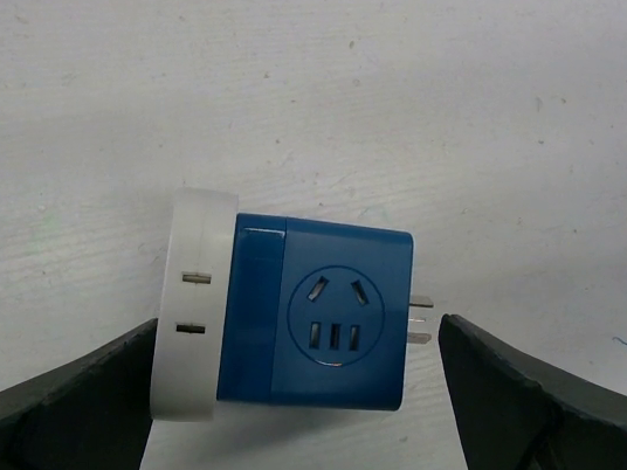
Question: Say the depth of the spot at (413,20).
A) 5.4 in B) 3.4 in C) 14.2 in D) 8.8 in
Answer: D)

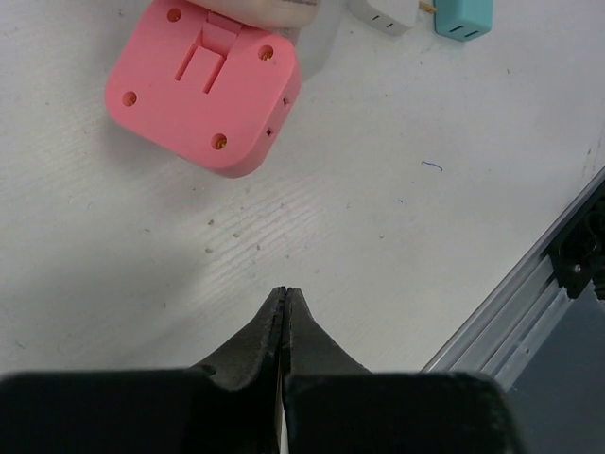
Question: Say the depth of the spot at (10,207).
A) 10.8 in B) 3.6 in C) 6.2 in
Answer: C)

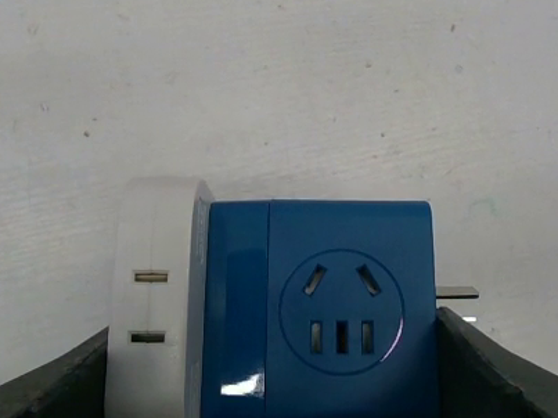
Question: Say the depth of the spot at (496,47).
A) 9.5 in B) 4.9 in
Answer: A)

